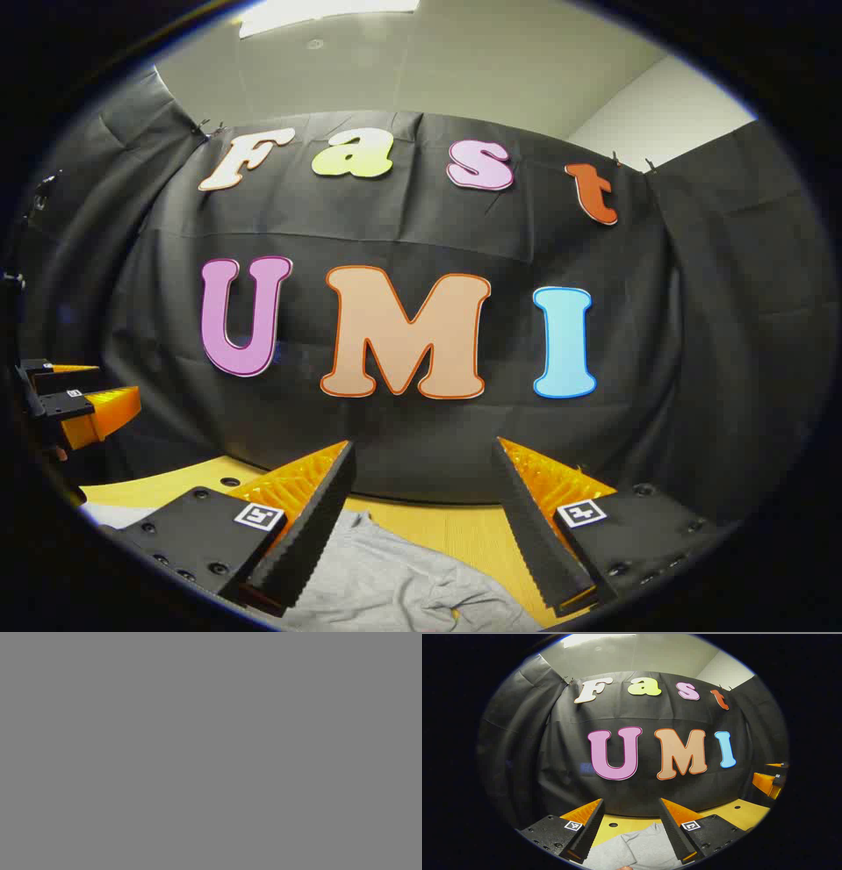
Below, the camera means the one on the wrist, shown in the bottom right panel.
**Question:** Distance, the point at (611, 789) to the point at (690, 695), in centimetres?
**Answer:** 95.8

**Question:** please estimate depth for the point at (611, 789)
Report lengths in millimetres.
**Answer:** 547

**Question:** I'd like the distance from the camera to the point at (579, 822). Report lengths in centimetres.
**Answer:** 6.8

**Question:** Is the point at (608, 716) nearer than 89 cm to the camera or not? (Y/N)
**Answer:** Y

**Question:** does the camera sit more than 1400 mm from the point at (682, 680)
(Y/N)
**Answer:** N

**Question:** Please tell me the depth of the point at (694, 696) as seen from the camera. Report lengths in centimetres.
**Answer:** 63.1

